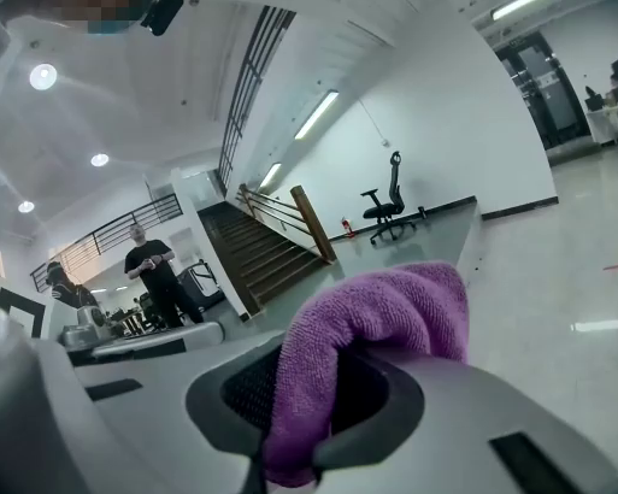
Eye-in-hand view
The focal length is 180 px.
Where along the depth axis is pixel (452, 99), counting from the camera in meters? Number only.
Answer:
1.45
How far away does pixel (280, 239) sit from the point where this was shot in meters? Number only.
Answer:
3.46
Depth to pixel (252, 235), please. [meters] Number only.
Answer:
3.70
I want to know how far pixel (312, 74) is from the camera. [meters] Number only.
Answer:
1.93
